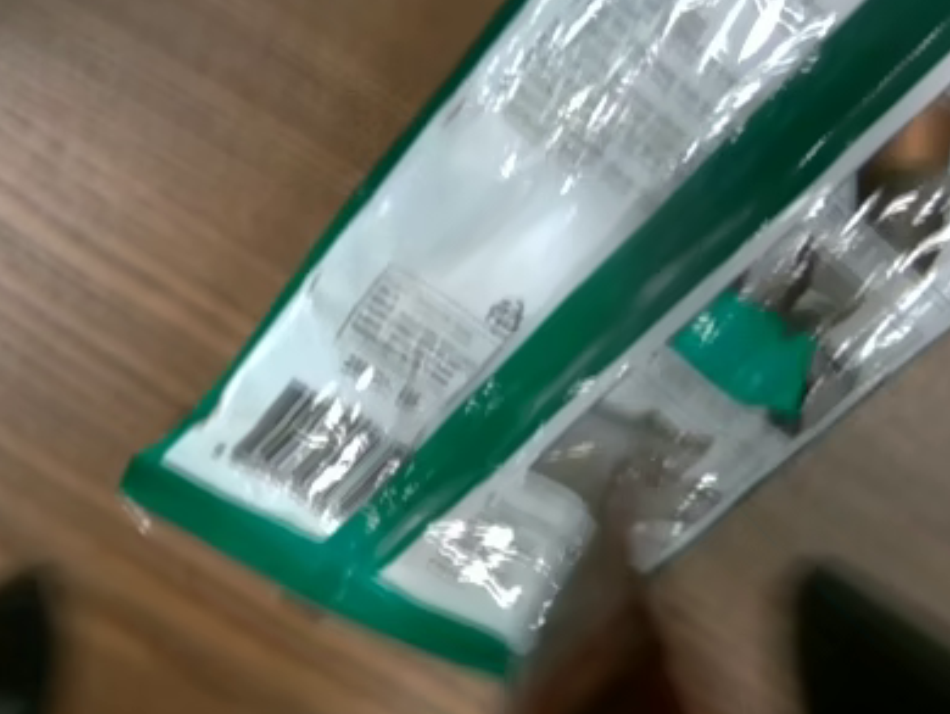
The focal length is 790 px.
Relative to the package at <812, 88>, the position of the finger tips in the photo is lower.
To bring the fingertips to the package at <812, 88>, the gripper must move 8 cm right, 5 cm up and 9 cm forward.
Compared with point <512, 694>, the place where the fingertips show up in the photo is higher.
